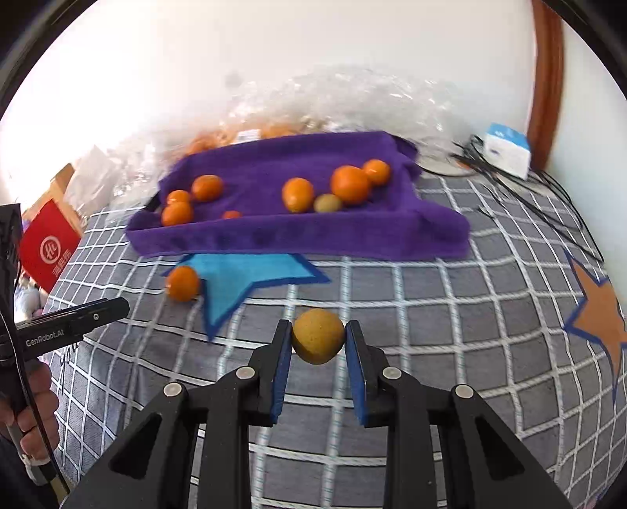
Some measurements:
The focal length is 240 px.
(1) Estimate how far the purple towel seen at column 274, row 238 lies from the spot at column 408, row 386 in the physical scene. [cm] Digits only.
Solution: 16.8
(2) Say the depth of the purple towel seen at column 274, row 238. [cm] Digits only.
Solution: 20.9
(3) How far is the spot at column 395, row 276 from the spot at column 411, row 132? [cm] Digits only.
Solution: 31.5
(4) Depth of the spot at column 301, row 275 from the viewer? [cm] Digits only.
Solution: 20.5
